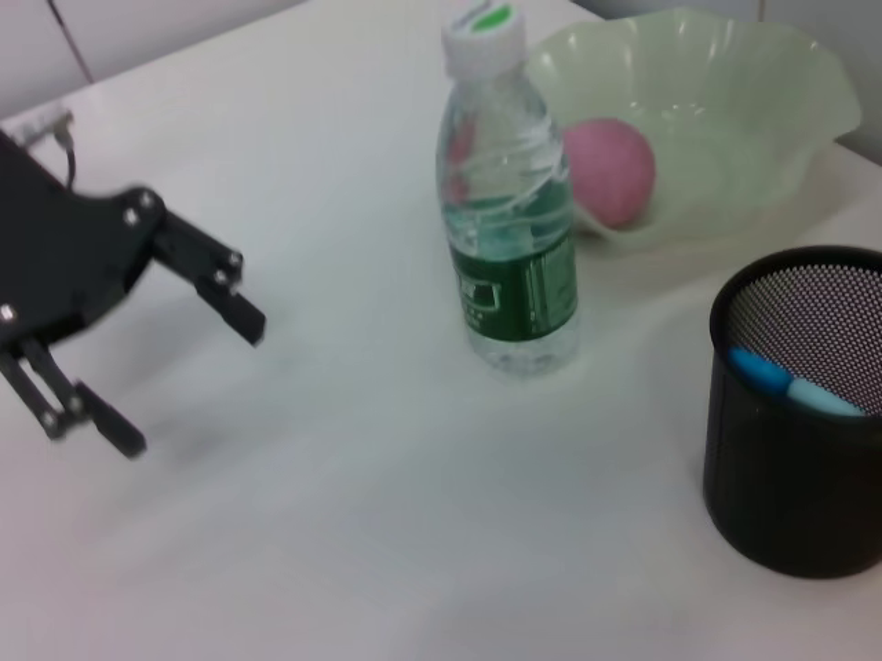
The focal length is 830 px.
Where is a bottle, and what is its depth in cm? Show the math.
Location: (503, 171)
Opposite edges: (438, 196), (568, 180)
Apparent size = √((568 − 438)² + (196 − 180)²) = 131 px
True size ≈ 5.7 cm
Distance from the camera = focal length × true size / apparent size = 830 × 5.7 / 131 = 36.1 cm
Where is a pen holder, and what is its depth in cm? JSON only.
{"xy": [791, 471], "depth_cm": 28.7}
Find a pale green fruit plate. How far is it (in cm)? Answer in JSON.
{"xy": [736, 102], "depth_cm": 54.0}
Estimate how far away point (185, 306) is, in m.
0.512
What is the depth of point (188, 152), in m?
0.638
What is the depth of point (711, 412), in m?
0.321
